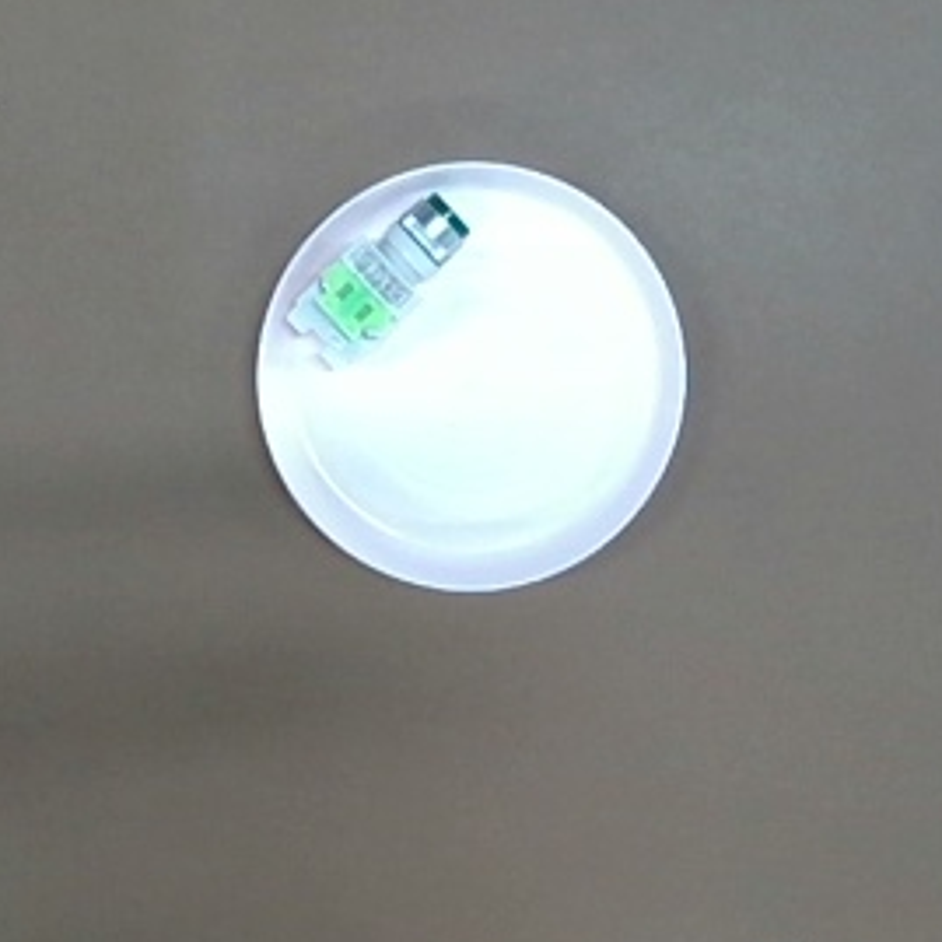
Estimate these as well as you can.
the pink plate - width (cm)	18.6
